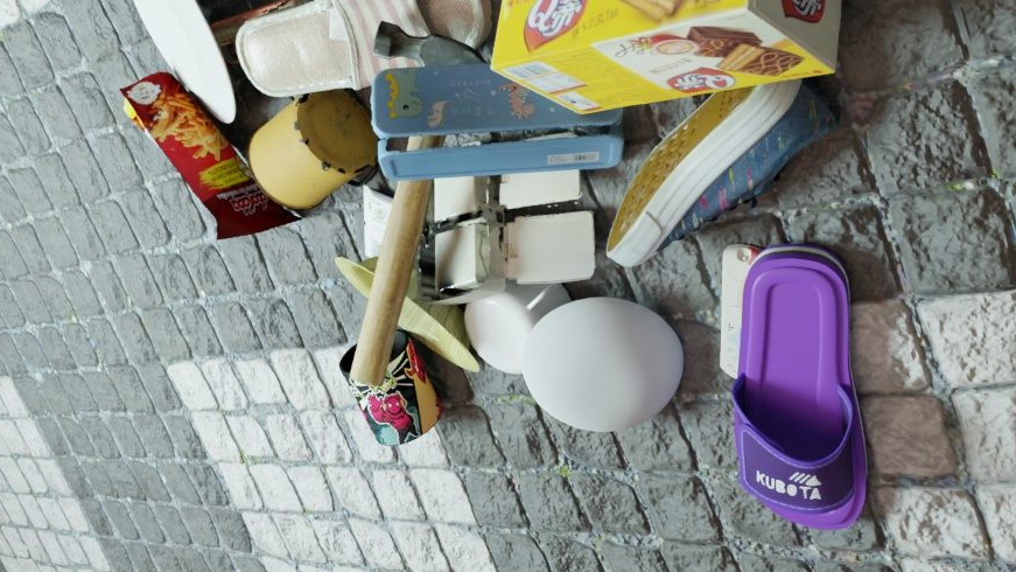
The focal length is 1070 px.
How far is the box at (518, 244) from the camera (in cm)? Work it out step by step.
Opposite edges: (420, 245), (595, 245)
Real size across the line of sight ~ 16.1 cm
Size in the image = 595 - 420 = 175 px
Distance from the camera = focal length * real size / size in the image = 1070 * 16.1 / 175 = 98.4 cm
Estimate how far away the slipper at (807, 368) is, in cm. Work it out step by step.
Opposite edges: (782, 244), (810, 527)
Real size across the line of sight ~ 23.2 cm
Size in the image = sqrt((810 - 782)**2 + (527 - 244)**2) = 284 px
Distance from the camera = focal length * real size / size in the image = 1070 * 23.2 / 284 = 87.4 cm
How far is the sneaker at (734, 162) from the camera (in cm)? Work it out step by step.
Opposite edges: (609, 258), (807, 80)
Real size across the line of sight ~ 21.0 cm
Size in the image = sqrt((807 - 609)**2 + (258 - 80)**2) = 266 px
Distance from the camera = focal length * real size / size in the image = 1070 * 21.0 / 266 = 84.5 cm
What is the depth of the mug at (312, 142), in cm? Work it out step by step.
Opposite edges: (258, 184), (366, 109)
Real size across the line of sight ~ 13.3 cm
Size in the image = sqrt((366 - 258)**2 + (184 - 109)**2) = 131 px
Distance from the camera = focal length * real size / size in the image = 1070 * 13.3 / 131 = 108.6 cm
